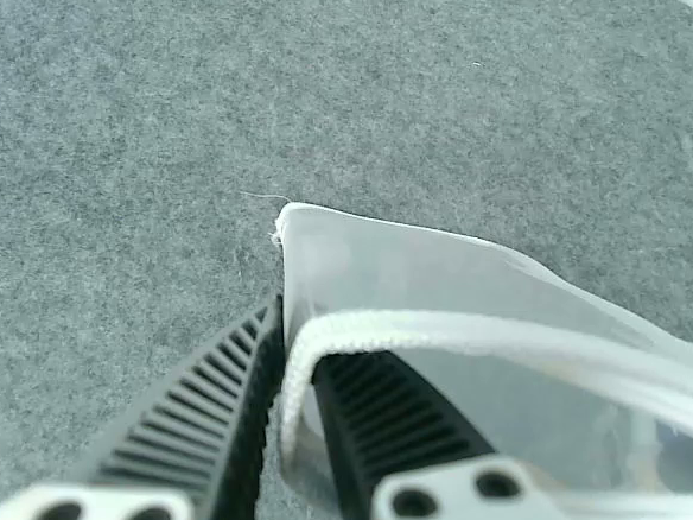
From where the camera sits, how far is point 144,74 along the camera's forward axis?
30.9 cm

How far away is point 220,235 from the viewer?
0.29 metres

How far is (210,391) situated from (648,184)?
0.31 meters

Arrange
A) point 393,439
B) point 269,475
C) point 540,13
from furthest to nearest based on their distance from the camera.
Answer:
point 540,13, point 269,475, point 393,439

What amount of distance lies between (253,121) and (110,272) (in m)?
0.11

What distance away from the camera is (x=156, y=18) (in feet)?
1.06

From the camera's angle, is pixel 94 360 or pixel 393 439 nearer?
pixel 393 439

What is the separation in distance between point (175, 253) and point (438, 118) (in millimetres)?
172

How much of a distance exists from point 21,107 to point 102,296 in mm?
119

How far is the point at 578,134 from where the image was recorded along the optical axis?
32.7 cm

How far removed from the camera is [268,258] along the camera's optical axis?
28.4 cm

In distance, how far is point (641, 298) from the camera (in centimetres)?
29.9

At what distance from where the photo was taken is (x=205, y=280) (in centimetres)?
27.8

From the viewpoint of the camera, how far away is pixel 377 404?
101 mm

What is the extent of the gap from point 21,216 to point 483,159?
0.26m

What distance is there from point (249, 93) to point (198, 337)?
145 millimetres

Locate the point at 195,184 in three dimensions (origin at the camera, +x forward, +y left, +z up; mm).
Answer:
(292, 83, 41)

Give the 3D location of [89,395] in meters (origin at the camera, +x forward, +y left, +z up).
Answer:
(0.259, 0.124, -0.066)

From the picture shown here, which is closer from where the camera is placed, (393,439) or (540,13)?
(393,439)

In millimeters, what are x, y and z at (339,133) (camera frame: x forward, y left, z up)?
(312, 4, 74)

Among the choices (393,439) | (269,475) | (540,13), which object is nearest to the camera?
(393,439)

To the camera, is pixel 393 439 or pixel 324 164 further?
pixel 324 164

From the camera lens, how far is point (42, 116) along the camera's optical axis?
0.30 metres
